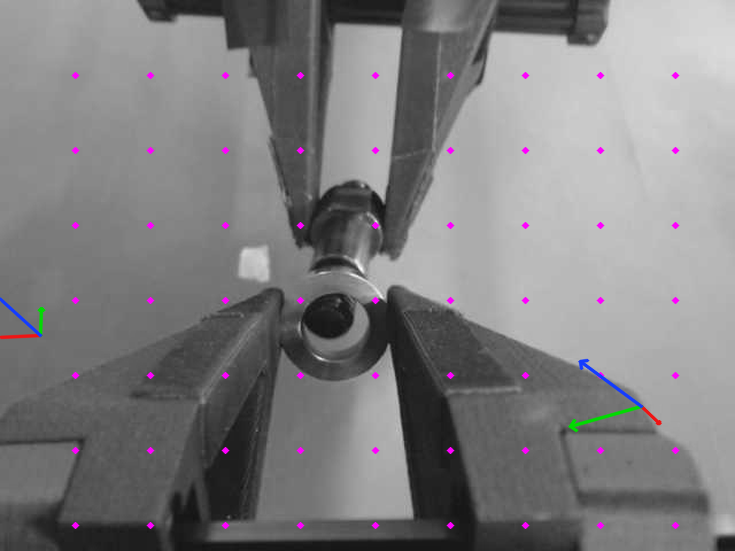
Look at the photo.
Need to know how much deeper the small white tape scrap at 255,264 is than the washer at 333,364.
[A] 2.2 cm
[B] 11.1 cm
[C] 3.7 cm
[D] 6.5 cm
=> B
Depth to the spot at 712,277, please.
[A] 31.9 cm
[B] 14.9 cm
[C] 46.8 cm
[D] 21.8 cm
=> A
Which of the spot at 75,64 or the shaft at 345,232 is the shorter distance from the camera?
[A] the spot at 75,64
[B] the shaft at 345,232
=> B
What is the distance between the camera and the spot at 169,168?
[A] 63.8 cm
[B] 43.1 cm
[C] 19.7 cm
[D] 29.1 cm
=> D
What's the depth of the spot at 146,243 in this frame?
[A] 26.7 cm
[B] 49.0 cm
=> A
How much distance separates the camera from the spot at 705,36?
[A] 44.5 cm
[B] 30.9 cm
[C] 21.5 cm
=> A
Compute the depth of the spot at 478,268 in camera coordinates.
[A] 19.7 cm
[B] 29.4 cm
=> B
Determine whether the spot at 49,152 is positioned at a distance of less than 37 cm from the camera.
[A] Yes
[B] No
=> A
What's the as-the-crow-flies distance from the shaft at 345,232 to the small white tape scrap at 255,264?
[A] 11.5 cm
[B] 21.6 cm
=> A
